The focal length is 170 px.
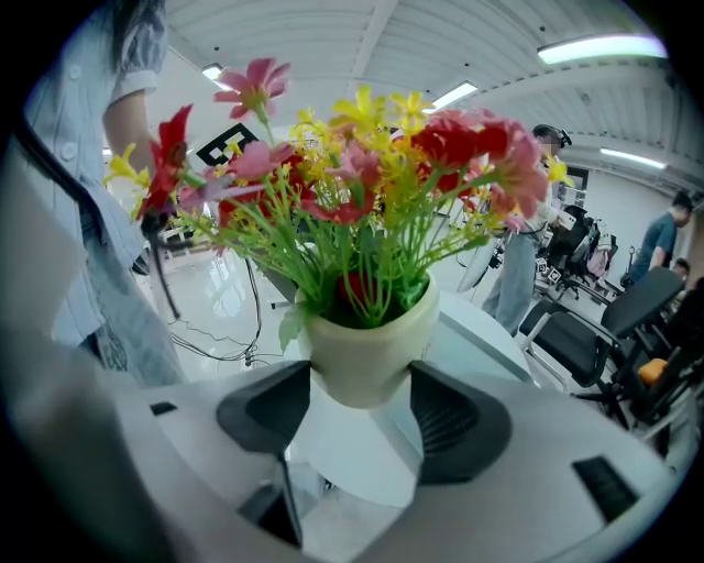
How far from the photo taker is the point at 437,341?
30.8cm

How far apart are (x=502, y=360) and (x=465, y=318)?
0.133m

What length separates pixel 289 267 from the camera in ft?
0.279

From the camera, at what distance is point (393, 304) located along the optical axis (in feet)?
0.307

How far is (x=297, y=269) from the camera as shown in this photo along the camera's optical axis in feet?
0.281

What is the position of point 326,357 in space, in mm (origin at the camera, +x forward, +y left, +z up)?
(88, 17, -44)

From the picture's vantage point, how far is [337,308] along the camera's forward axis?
0.095 m

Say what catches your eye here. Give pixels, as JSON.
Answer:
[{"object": "black office chair", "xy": [600, 330]}, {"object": "standing person", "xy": [515, 269]}]

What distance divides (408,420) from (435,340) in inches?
6.72

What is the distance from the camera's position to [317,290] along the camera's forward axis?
9.1 centimetres

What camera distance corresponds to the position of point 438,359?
27.0 centimetres

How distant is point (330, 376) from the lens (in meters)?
0.092

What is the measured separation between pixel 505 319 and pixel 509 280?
1.006 feet

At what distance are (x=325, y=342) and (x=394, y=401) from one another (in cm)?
20.7

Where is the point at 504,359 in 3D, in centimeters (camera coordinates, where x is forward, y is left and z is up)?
(23.7, -28.1, -15.2)
